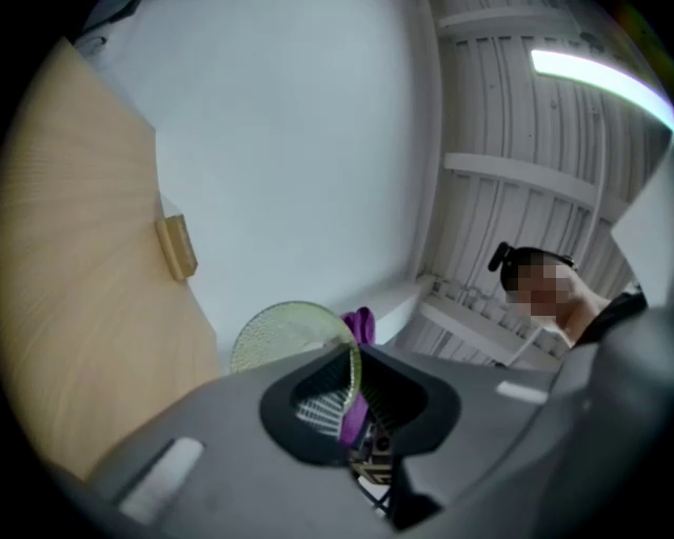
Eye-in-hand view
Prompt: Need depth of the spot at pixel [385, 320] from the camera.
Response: Approx. 1.36 m

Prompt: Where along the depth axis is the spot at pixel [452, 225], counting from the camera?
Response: Approx. 1.48 m

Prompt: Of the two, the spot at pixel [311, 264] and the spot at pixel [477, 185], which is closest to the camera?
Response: The spot at pixel [311, 264]

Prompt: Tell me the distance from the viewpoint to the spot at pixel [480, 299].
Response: Approx. 1.44 m

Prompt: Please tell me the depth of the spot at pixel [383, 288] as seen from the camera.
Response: Approx. 1.56 m

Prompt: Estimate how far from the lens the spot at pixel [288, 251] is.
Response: Approx. 0.81 m

